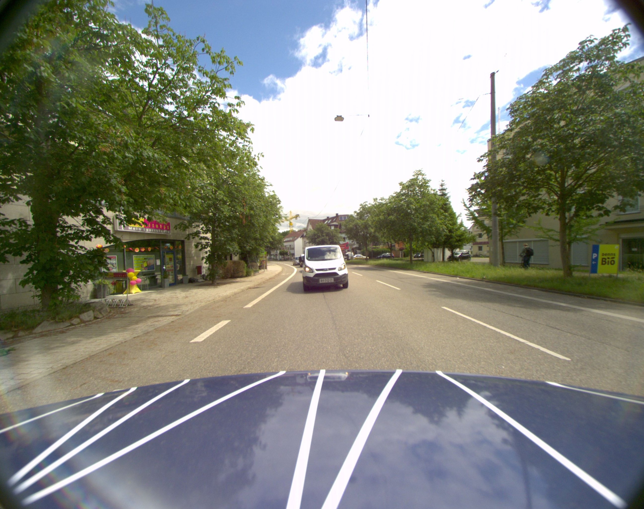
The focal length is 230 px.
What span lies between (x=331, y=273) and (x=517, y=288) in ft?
25.5

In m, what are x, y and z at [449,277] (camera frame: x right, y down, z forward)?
(7.78, 1.25, 13.96)

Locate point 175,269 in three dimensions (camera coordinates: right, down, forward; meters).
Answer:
(-9.41, 0.79, 14.35)

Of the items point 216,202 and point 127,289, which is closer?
point 127,289

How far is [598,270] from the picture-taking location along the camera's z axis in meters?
7.74

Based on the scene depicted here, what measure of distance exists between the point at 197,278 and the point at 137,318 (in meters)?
9.49

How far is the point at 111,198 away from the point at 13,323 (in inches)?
192

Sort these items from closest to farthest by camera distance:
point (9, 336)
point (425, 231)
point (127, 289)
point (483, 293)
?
point (9, 336)
point (483, 293)
point (127, 289)
point (425, 231)

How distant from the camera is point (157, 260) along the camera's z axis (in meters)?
15.4

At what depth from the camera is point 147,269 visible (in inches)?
494

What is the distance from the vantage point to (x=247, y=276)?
19.6 meters

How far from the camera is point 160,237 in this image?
1316 centimetres

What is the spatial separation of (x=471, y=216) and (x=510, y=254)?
5.88 metres

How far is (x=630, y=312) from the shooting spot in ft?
19.4

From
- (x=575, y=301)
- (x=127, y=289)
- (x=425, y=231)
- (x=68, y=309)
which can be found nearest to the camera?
(x=68, y=309)

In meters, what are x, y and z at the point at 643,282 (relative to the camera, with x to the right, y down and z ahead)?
(10.43, 0.82, 7.37)

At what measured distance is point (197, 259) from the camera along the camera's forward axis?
1632 cm

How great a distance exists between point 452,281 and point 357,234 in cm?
2034

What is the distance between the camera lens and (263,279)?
17.3m

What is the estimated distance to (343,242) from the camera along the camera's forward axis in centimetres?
6102

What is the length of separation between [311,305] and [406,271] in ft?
46.3

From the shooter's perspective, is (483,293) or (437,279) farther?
(437,279)

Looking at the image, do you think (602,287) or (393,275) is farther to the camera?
(393,275)
